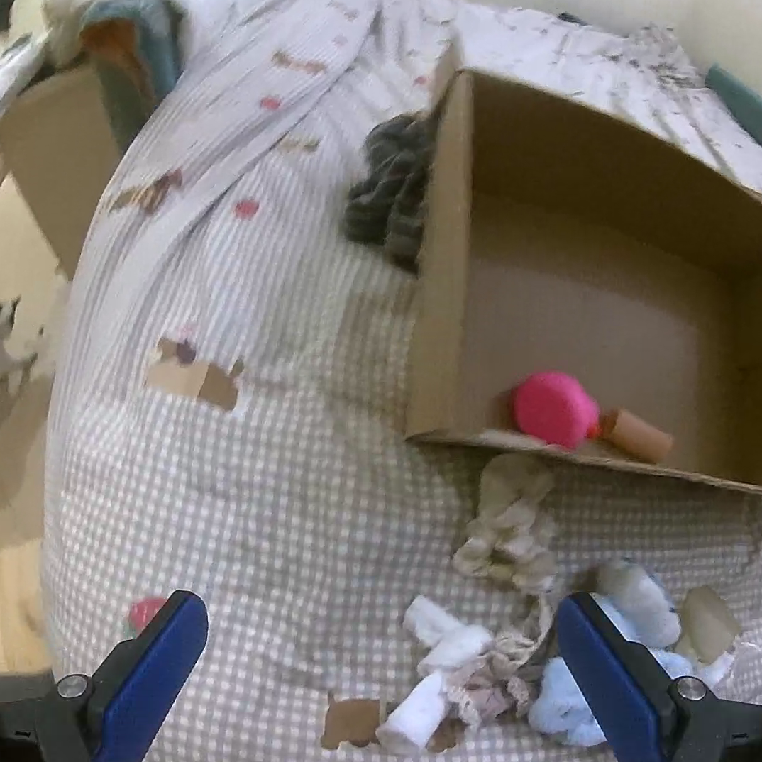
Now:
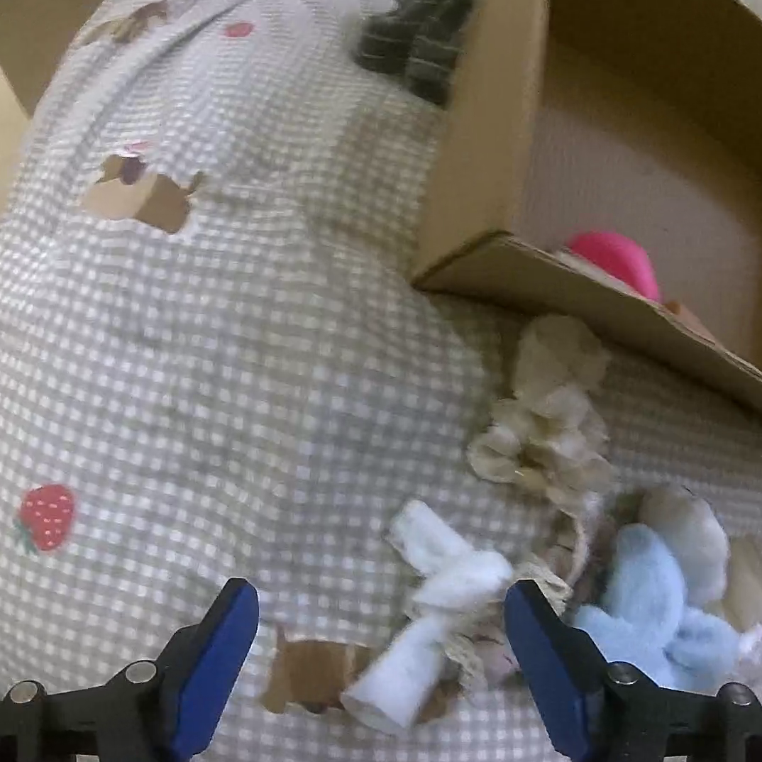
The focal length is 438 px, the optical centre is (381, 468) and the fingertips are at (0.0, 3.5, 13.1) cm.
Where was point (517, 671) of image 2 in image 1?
[508, 708]
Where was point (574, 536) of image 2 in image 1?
[539, 609]
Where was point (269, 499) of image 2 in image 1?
[318, 603]
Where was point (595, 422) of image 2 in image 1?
[545, 524]
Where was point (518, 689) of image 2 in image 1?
[511, 723]
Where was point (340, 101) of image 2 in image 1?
[337, 282]
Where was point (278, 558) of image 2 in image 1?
[327, 643]
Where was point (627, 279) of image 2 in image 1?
[563, 409]
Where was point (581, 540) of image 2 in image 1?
[544, 611]
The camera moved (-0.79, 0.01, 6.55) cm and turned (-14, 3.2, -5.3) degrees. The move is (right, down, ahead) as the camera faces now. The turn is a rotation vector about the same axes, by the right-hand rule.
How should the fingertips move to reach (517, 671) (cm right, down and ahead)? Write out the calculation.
Match in image 1: (508, 708)
Lens distortion: too large to triangulate
Depth by eye ≈ 14.0 cm
Right of the camera ≈ 4.9 cm
Down from the camera ≈ 7.3 cm
Offset = (right, down, depth) − fingertips = (4.9, 7.3, 14.0) − (0.0, 3.5, 13.1) = (4.9, 3.8, 0.9) cm
Would closing now pinch that exact spot? no
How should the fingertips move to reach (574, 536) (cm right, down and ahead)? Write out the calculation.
Match in image 1: (539, 609)
Lens distortion: large, but it mostly cancels out here
With the camera's turn undone = (539, 609) rotated by (14, -3.2, 5.3) degrees = (497, 508)
Disparity in x = 497 − 574 = -77 px
Pixels from centre = 497 − 381 = 116 px
Depth = (focal length × move right − pixels from centre × move ahead) / disparity = (438 × (-0.79) − 116 × 6.55) / (-77) = (-346.02 − 759.8) / (-77) = -1105.82 / (-77) = 14.4 cm
Right of the camera ≈ 6.9 cm
Down from the camera ≈ 2.4 cm
Offset = (right, down, depth) − fingertips = (6.9, 2.4, 14.4) − (0.0, 3.5, 13.1) = (6.9, -1.1, 1.3) cm
Would closing now pinch that exact spot? no
